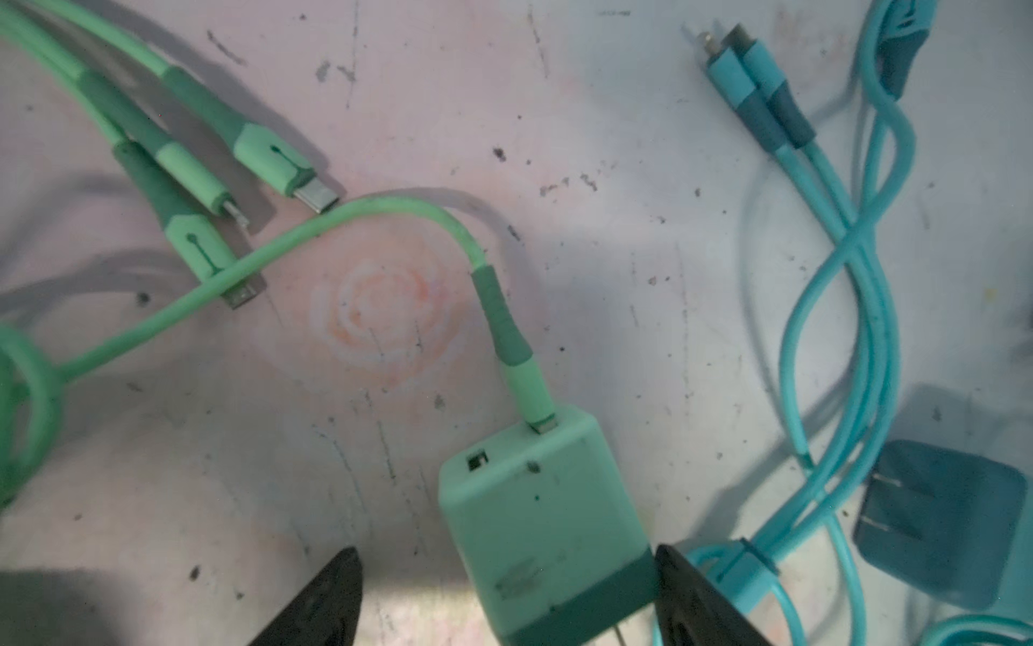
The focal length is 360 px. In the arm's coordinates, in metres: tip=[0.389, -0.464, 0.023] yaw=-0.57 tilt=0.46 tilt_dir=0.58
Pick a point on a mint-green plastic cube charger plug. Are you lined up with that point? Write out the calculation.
Mint-green plastic cube charger plug: pixel (537, 504)
Going straight down, the gripper lands at: (499, 563)
Error right in the image ≈ 0.004 m
Error up in the image ≈ 0.022 m
Image right, in the arm's axes = (cos(yaw), sin(yaw)) = (cos(-0.57), sin(-0.57)) = (0.842, -0.540)
Image up, in the arm's axes = (-sin(yaw), cos(yaw)) = (0.540, 0.842)
Move = error right · image right + error up · image up = 0.004 · (0.842, -0.540) + 0.022 · (0.540, 0.842) = (0.015, 0.016) m
Target = tip + move = (0.389, -0.464) + (0.015, 0.016) = (0.404, -0.448) m
Distance to move = √(0.015² + 0.016²) = 0.022 m
Lined up (within 0.02 m)? 0.022 ≥ 0.02, so no
